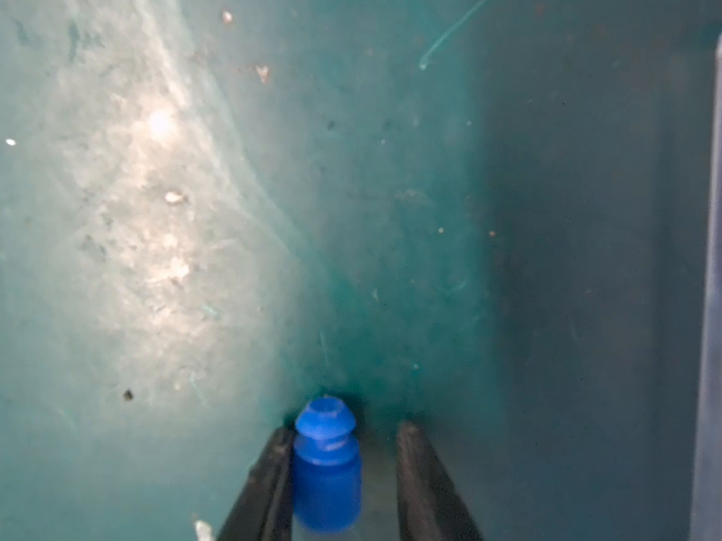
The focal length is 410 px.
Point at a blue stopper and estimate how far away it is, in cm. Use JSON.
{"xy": [326, 454], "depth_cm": 8.6}
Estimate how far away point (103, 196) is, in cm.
8.8
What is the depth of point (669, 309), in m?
0.091
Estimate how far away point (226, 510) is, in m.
0.097
